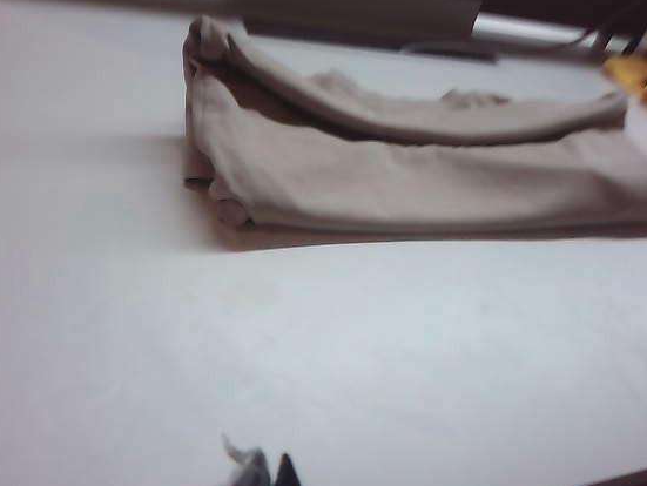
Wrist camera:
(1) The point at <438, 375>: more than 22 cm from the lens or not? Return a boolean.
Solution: true
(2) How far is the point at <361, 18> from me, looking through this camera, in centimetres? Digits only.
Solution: 73.7
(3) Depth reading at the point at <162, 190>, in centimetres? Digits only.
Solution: 38.6
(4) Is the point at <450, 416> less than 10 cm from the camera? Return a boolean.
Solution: false
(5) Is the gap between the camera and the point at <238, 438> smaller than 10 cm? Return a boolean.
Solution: false
